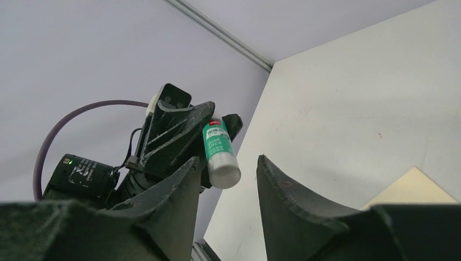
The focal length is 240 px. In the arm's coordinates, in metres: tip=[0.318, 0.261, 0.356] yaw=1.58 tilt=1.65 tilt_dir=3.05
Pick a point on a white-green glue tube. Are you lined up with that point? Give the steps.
White-green glue tube: at (220, 152)
Going straight down, the gripper lands at: (228, 160)
Gap right in the image: about -0.001 m
Gap up in the image: about 0.005 m
Image right, in the arm's axes = (cos(yaw), sin(yaw)) = (cos(1.58), sin(1.58)) = (-0.009, 1.000)
Image up, in the arm's axes = (-sin(yaw), cos(yaw)) = (-1.000, -0.009)
Move = gap right * image right + gap up * image up = -0.001 * (-0.009, 1.000) + 0.005 * (-1.000, -0.009) = (-0.005, -0.001) m
Target = tip + move = (0.318, 0.261) + (-0.005, -0.001) = (0.313, 0.260) m
Length of the move = sqrt((-0.005)^2 + (-0.001)^2) = 0.005 m
Lined up (within 0.02 m)? 0.005 < 0.02, so yes
